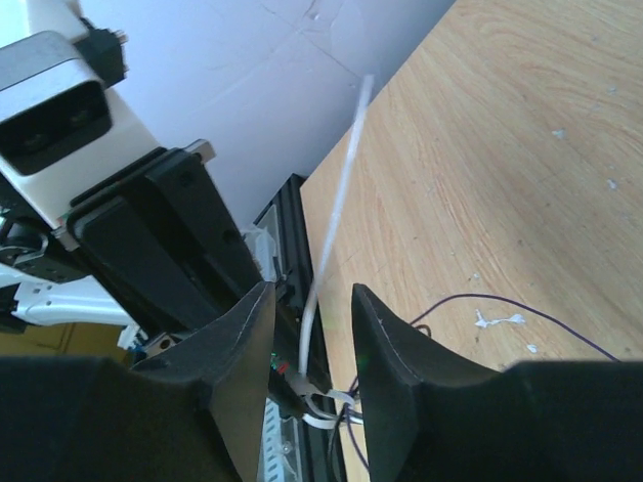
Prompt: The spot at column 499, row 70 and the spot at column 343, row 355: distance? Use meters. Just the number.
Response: 0.337

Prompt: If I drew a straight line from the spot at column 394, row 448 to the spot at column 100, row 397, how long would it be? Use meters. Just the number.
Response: 0.041

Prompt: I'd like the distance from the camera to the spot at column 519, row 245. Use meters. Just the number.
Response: 0.310

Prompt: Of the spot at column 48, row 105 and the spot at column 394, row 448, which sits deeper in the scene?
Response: spot at column 48, row 105

